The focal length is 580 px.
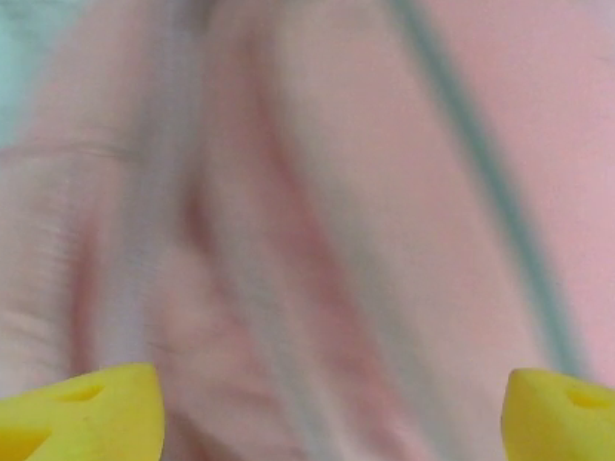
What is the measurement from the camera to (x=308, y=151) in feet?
0.61

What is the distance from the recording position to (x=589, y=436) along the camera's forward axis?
69 millimetres

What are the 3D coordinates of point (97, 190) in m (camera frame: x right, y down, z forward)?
(-0.069, -0.013, 0.194)

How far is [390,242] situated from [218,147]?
6.4 cm

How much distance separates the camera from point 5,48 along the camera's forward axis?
20.8 centimetres

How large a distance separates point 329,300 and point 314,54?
0.263 ft

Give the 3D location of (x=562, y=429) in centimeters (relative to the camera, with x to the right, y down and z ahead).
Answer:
(3.2, 2.5, 7.3)

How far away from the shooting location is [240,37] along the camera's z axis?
0.19 metres

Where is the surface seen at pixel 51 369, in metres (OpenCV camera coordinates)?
(-0.088, 0.048, 0.202)

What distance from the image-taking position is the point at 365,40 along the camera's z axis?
0.646 feet

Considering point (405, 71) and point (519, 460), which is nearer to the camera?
point (519, 460)

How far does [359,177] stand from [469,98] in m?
0.06

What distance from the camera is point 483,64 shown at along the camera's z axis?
0.701ft

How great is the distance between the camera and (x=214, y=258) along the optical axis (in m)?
0.19

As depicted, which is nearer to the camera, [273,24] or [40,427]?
[40,427]

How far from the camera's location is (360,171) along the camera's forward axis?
188mm

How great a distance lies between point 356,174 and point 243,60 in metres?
0.05

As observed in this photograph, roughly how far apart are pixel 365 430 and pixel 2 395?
0.12 meters

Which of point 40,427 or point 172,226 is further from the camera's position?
point 172,226

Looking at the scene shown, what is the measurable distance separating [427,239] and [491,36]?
0.09 m

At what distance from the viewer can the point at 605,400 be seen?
7.8 cm
